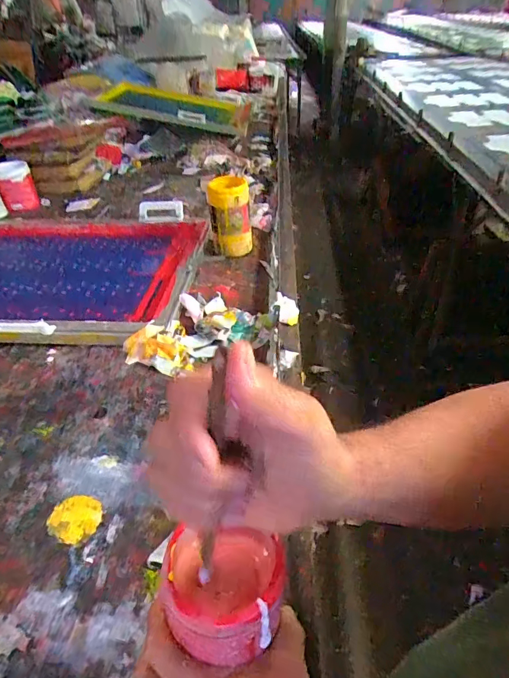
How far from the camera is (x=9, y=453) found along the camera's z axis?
611 mm

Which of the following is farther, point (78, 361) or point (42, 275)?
point (42, 275)

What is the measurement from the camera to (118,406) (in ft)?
2.219

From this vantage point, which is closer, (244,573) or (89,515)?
(244,573)

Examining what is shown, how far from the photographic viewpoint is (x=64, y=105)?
2.351 meters

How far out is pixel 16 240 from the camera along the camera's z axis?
120.6cm

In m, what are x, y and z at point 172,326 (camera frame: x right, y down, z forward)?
(-0.152, -0.023, 0.795)

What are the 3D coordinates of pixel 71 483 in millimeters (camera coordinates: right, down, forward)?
(-240, 189, 560)

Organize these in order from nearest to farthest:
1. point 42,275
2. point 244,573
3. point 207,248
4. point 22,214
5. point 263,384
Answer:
point 263,384 < point 244,573 < point 42,275 < point 207,248 < point 22,214

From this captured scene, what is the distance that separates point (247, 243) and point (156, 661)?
0.904 meters

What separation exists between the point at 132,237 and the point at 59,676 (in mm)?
1019

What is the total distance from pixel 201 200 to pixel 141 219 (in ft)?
1.104

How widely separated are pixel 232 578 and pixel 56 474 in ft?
1.155

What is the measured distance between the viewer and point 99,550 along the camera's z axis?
48.6 centimetres

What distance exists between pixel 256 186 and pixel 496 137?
1.099 metres

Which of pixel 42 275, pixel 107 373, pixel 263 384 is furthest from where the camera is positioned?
pixel 42 275

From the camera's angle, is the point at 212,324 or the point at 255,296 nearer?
the point at 212,324

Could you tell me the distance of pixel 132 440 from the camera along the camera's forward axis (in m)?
0.621

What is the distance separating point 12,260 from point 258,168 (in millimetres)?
974

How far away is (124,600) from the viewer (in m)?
0.442

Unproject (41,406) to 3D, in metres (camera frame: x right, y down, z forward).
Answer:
(-0.342, 0.108, 0.688)

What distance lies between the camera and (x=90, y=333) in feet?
2.630

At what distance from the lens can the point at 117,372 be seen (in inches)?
29.28
